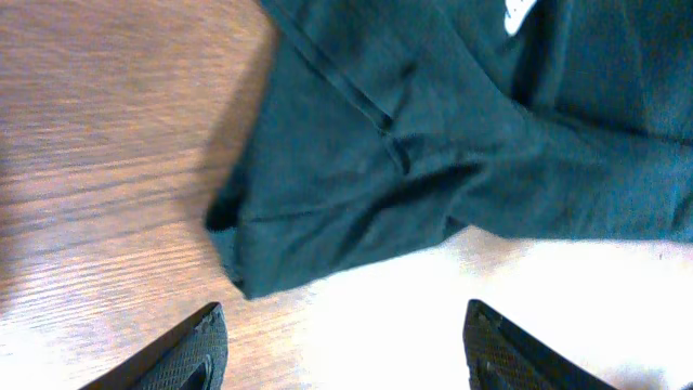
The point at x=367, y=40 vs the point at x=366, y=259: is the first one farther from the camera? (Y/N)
N.
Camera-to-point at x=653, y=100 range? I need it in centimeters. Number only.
25.8
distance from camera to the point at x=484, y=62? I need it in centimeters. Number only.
19.7
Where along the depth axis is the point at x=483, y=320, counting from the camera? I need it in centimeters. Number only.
8.3
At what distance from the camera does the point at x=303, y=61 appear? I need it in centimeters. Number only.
16.0
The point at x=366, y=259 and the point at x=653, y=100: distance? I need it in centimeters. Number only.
24.9
